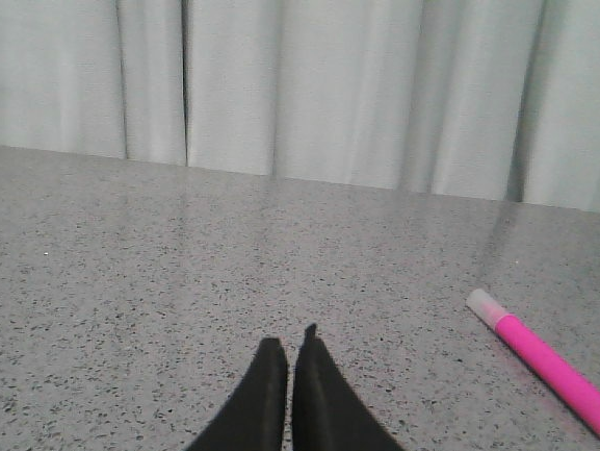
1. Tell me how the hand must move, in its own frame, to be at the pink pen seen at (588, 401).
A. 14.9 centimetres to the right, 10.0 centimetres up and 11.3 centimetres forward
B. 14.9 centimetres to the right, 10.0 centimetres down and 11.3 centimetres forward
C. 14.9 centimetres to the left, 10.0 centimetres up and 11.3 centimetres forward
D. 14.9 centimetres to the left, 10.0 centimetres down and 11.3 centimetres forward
B
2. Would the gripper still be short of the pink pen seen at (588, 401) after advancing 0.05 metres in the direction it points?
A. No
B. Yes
B
